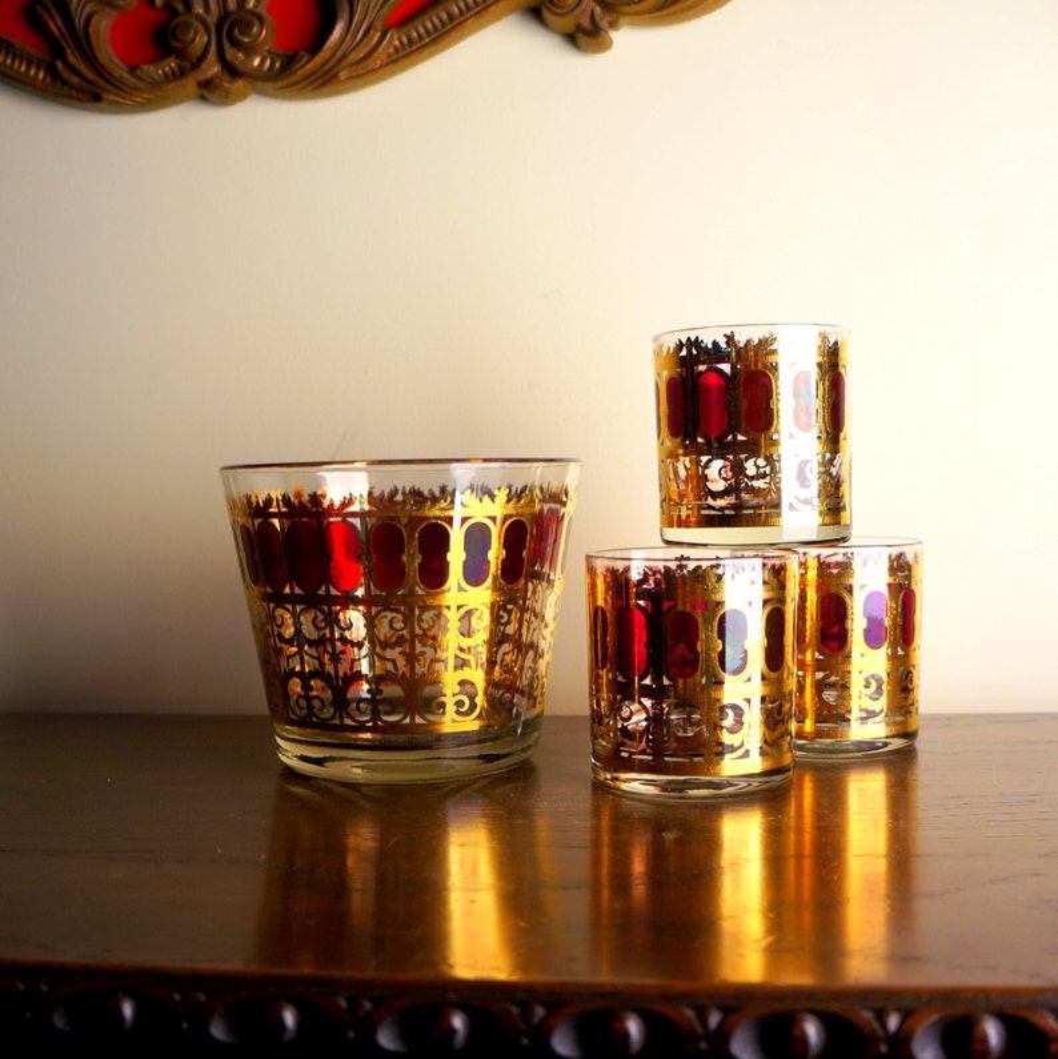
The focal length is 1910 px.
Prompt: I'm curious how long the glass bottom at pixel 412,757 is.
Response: roughly 10.1 cm

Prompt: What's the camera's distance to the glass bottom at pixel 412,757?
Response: roughly 76.2 cm

